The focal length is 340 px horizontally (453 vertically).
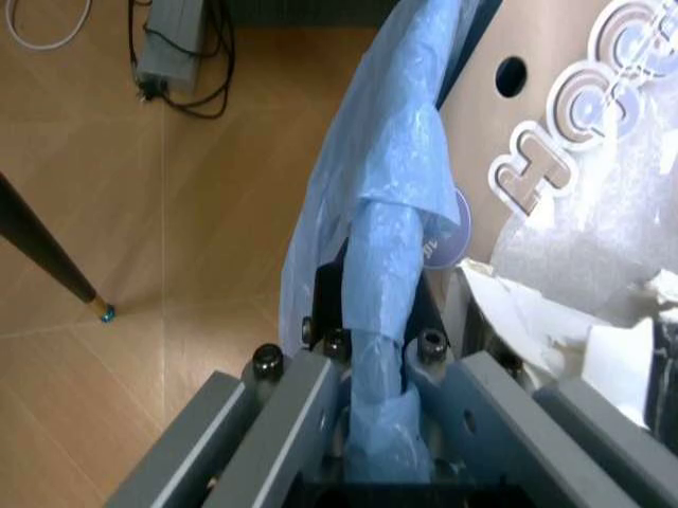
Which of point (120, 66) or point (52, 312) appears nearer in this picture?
point (52, 312)

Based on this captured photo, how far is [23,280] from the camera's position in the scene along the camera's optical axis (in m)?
0.758

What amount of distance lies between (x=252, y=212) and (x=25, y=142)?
1.826 feet

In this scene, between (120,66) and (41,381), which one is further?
(120,66)

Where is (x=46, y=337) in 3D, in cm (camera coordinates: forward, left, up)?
(73.7, 62.5, -13.0)

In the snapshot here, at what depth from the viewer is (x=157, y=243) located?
81.1 centimetres

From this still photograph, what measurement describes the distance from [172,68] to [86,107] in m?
0.228

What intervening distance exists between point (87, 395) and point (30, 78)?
0.623 metres

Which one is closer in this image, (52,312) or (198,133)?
(52,312)

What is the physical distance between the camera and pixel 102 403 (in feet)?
2.375

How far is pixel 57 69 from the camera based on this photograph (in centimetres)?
87.5

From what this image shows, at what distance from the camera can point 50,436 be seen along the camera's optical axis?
0.698 metres

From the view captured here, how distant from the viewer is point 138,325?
76.7 cm

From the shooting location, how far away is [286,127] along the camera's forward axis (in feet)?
3.027

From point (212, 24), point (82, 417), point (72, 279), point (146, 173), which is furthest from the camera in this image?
point (212, 24)

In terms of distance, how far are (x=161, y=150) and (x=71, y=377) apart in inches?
17.02

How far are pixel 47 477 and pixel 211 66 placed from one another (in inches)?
31.34

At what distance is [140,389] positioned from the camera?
741mm

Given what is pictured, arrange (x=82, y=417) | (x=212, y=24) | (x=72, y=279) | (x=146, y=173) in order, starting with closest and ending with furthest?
(x=72, y=279), (x=82, y=417), (x=146, y=173), (x=212, y=24)

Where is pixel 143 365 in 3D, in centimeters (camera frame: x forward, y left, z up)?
(75.2, 42.2, -17.9)

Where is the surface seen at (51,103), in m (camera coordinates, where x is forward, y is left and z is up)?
(0.855, 0.712, 0.288)

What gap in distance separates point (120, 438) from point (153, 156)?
1.621 ft

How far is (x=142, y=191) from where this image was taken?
0.834 meters
